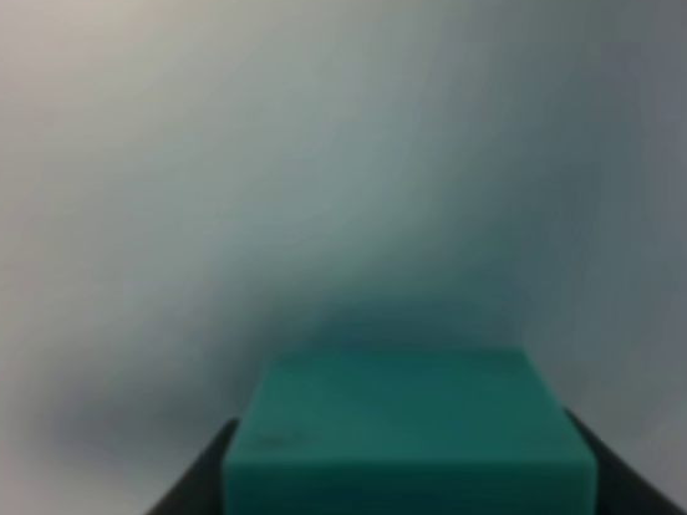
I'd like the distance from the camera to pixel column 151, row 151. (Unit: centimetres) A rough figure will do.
13 cm.
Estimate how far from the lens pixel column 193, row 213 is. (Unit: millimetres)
136 mm.
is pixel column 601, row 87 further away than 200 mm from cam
No.
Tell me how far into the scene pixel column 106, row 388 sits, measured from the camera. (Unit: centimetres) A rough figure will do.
15 cm.
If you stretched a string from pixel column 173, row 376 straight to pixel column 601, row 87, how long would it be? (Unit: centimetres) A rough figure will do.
10 cm.
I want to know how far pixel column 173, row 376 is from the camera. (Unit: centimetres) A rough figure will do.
15 cm.
